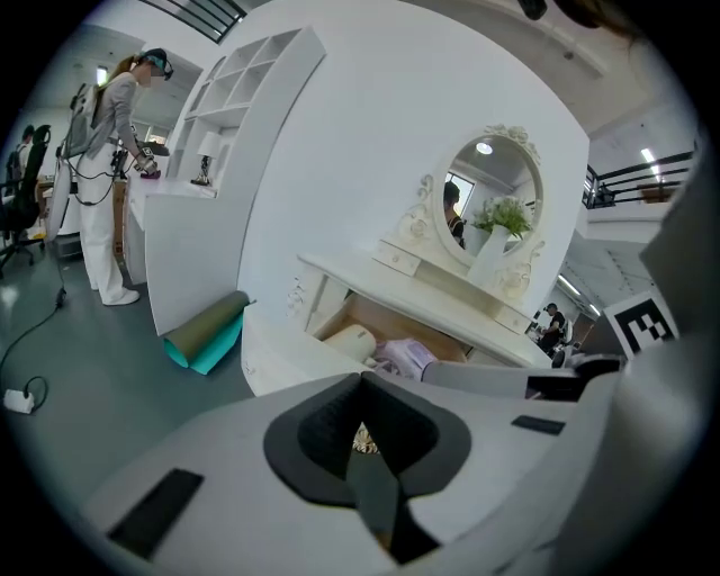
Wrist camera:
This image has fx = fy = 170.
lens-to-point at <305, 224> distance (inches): 32
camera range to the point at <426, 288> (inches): 23
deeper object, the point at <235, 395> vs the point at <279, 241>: point at <279, 241>
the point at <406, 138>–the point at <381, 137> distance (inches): 4
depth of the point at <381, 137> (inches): 24
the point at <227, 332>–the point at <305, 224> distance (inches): 30
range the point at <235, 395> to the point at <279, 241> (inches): 32
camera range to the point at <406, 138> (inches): 23
